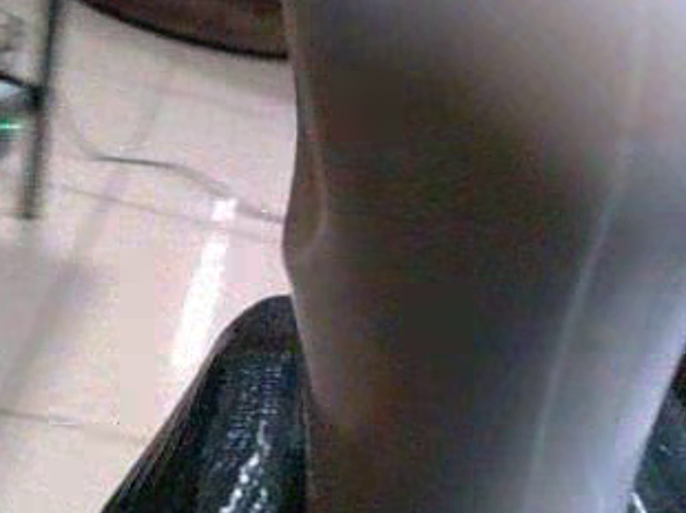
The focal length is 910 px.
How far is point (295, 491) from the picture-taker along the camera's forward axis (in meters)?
0.061

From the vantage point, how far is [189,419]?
6.8 cm

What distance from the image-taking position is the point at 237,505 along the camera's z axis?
59 mm

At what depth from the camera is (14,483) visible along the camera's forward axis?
2.889 ft

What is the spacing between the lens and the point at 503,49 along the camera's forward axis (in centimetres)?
5.1
